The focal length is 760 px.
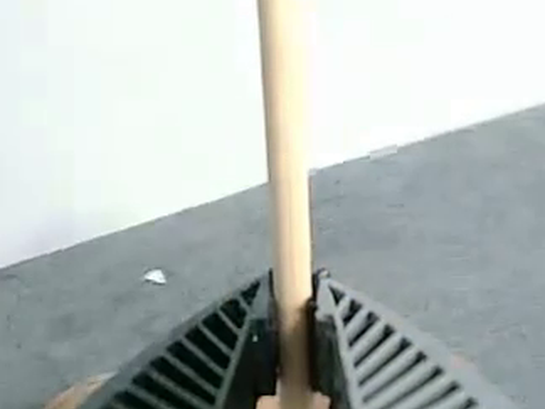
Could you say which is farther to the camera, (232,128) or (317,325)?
(232,128)

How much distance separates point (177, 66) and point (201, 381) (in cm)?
34.7

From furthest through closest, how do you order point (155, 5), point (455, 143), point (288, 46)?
point (455, 143)
point (155, 5)
point (288, 46)

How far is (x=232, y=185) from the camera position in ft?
1.701

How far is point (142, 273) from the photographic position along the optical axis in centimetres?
49.0

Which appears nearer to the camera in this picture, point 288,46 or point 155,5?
point 288,46

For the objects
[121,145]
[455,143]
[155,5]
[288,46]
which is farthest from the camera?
[455,143]

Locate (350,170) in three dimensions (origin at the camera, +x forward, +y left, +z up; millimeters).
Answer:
(536, -56, 24)

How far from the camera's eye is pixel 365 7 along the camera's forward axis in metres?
0.447

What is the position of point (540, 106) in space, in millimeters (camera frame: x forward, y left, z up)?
(564, -203, 74)

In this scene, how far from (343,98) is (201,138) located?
9.7 cm

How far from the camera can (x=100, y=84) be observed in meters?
0.427

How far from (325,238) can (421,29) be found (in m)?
0.148

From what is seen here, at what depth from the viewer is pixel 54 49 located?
0.402m

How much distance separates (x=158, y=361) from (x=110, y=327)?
36.8 centimetres

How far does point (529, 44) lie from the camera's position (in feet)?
1.691

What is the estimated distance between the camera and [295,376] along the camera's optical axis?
130mm

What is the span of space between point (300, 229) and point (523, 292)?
37.1cm

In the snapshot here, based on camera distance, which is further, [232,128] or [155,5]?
[232,128]

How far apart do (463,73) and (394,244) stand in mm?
130

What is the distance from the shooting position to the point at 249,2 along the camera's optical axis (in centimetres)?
41.9

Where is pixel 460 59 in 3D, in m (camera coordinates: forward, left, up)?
(0.503, -0.126, 0.098)

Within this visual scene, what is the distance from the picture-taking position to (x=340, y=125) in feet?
1.678
